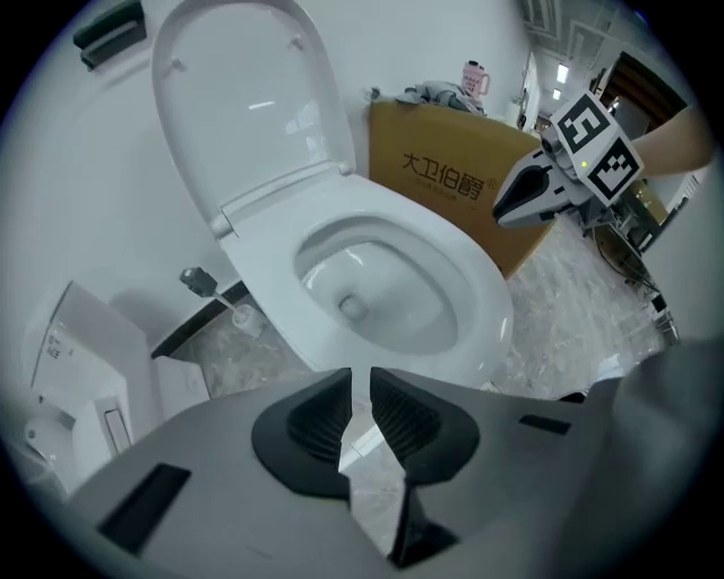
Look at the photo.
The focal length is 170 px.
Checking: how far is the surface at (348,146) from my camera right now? 14.2 in.
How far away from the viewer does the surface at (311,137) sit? 12.9 in.
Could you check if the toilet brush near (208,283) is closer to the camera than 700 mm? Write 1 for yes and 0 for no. 1
